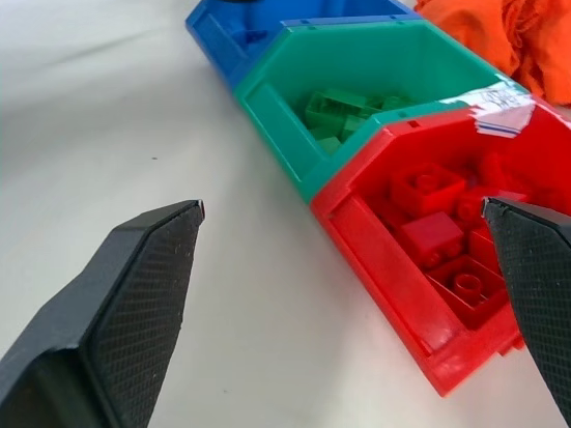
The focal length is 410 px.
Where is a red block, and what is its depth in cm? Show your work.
Location: (431, 238)
Edge pixels: (422, 217), (441, 261)
Span in the image = sqrt((441 - 422)^2 + (261 - 217)^2) = 48 px
Actual span ≈ 2.5 cm
Depth = focal length * actual span / span in the image = 410 * 2.5 / 48 = 21.4 cm
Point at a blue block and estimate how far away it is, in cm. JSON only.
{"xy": [215, 26], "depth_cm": 34.4}
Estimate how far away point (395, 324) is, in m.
0.19
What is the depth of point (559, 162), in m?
0.28
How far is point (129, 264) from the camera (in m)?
0.07
